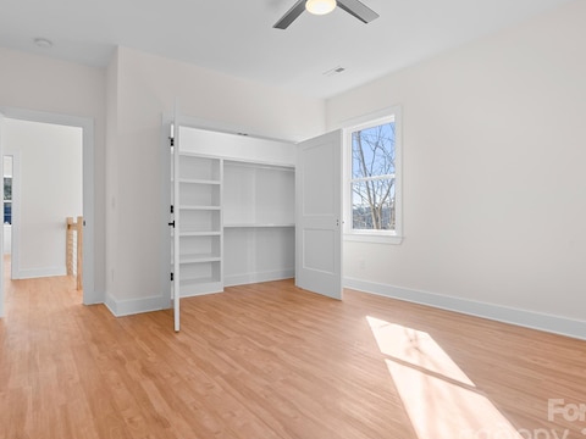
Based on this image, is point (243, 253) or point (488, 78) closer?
point (488, 78)

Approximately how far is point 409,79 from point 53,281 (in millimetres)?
6060

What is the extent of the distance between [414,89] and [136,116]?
10.8ft

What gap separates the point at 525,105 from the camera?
327 centimetres

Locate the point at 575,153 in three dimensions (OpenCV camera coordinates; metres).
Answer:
(2.41, -0.57, 3.00)

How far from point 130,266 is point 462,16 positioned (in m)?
4.13

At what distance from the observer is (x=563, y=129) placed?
120 inches

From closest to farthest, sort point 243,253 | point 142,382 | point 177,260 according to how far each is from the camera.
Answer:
point 142,382 < point 177,260 < point 243,253

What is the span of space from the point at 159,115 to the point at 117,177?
861 millimetres

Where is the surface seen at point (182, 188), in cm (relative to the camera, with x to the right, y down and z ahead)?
(-148, -42, 453)

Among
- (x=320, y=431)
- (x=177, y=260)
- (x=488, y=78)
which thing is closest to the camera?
(x=320, y=431)

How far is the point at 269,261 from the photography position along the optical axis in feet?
18.1

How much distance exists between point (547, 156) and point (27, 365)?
448 centimetres

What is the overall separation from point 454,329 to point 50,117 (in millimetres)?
4761

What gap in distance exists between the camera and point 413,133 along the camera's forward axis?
4230 mm

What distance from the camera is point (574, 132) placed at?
118 inches

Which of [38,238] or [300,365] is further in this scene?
[38,238]

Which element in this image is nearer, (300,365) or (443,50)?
(300,365)

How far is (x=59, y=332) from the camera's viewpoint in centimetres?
304

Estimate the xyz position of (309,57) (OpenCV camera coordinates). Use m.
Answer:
(0.19, -1.90, 3.99)

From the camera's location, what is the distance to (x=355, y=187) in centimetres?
512

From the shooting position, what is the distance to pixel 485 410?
6.08 feet

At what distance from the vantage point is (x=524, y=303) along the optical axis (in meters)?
3.30
